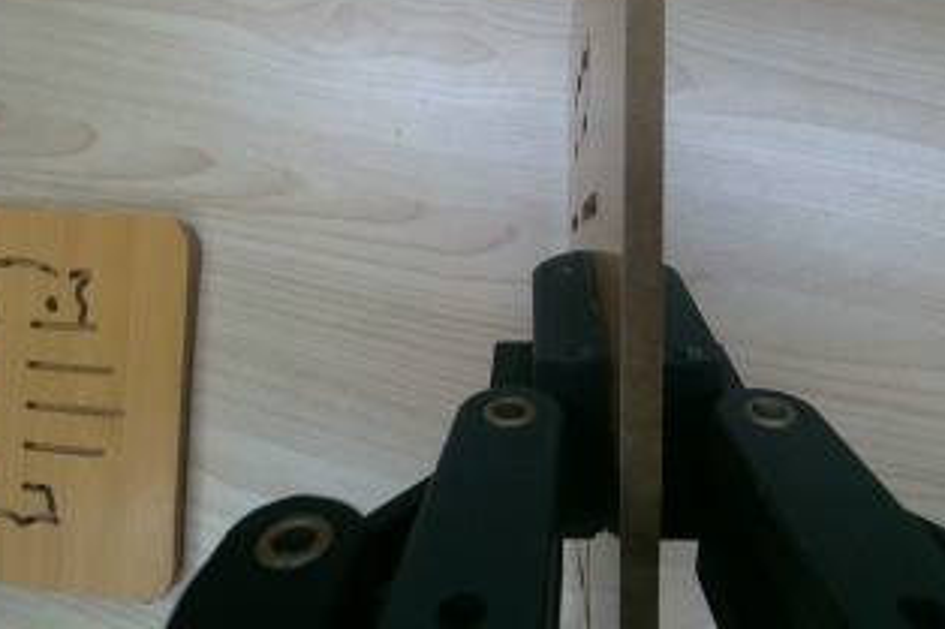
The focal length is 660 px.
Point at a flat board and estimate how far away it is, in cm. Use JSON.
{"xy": [46, 389], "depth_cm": 23.9}
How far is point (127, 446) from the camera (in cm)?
23.4
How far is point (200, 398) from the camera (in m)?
0.239
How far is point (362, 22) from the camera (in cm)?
23.2
